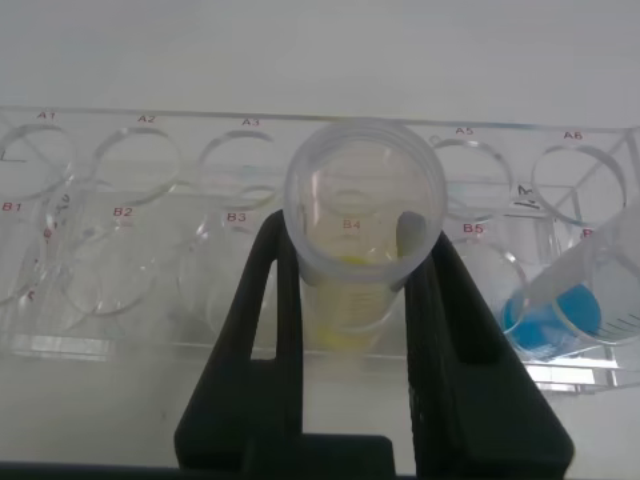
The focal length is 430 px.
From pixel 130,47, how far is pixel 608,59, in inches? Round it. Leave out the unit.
11
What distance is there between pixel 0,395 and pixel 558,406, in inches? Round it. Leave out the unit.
9
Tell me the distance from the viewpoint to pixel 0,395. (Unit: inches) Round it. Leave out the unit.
7
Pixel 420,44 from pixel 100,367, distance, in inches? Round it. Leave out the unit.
10
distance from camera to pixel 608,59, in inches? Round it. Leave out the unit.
10
